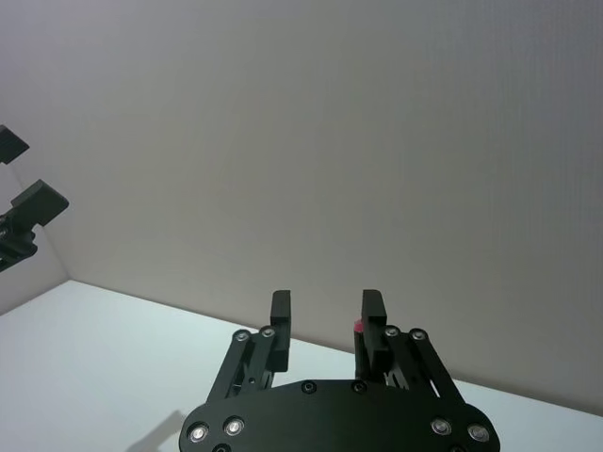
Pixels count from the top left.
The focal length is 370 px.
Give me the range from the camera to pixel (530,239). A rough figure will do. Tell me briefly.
I'd say 26 cm.
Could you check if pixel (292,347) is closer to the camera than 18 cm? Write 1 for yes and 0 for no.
0
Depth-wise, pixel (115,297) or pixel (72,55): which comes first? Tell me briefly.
I'd say pixel (72,55).
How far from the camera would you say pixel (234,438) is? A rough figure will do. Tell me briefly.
Roughly 10 cm.
